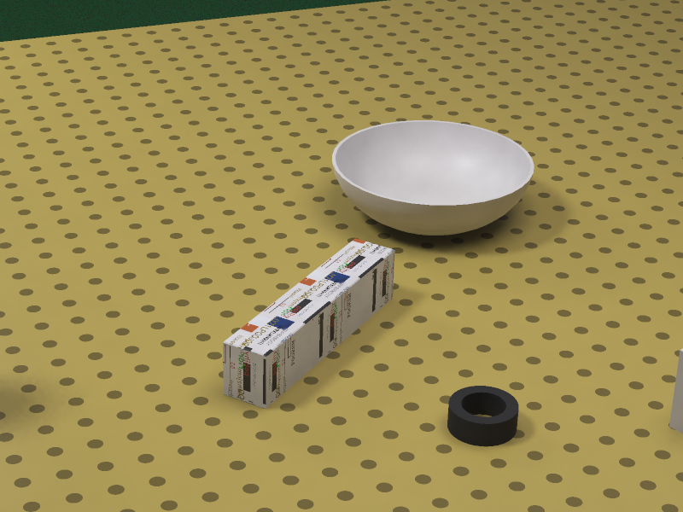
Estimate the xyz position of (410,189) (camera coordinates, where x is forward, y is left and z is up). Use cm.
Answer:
(153.5, -6.3, 6.1)

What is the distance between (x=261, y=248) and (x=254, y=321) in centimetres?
20.6

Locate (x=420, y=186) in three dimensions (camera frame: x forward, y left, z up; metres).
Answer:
(1.539, -0.072, 0.064)

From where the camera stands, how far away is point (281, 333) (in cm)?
122.2

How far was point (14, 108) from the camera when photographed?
168.6 cm

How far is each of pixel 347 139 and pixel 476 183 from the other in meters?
0.12

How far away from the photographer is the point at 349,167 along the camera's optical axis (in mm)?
1511

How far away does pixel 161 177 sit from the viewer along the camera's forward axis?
1553 mm

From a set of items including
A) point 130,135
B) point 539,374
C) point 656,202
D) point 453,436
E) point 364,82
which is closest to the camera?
point 453,436

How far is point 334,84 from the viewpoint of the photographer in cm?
176.6

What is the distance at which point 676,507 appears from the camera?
3.688ft

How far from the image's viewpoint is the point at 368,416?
121.2 centimetres

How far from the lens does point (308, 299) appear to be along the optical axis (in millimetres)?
1267

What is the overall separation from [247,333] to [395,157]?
0.38m

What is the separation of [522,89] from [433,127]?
0.804 feet

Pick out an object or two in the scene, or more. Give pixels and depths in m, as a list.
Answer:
- bowl [432,175]: 1.547 m

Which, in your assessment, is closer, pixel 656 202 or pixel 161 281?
pixel 161 281

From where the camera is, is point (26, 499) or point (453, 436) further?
point (453, 436)
